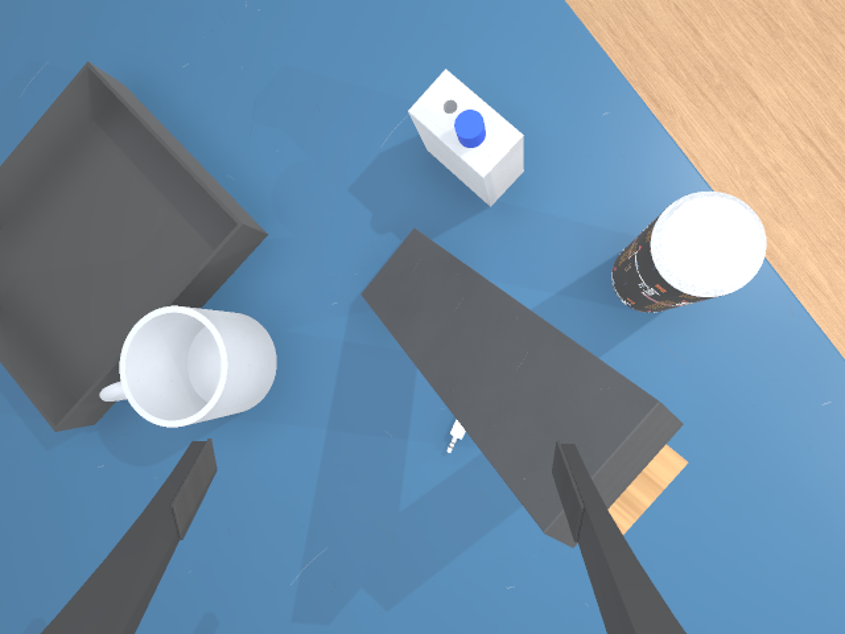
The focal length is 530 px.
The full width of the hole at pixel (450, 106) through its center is 0.9 centimetres.
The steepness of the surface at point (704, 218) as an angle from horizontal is 0°.
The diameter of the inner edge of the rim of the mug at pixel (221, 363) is 7.6 centimetres.
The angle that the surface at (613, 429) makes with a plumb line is 43°.
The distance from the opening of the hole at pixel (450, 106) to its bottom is 1.7 centimetres.
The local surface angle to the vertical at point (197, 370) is 90°.
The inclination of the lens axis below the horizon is 79°.
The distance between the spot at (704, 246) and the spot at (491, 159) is 14.2 centimetres.
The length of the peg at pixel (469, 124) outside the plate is 1.6 centimetres.
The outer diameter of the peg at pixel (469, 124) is 1.9 centimetres.
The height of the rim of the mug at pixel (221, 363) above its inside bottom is 7.2 centimetres.
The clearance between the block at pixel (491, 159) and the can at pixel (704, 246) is 9.6 centimetres.
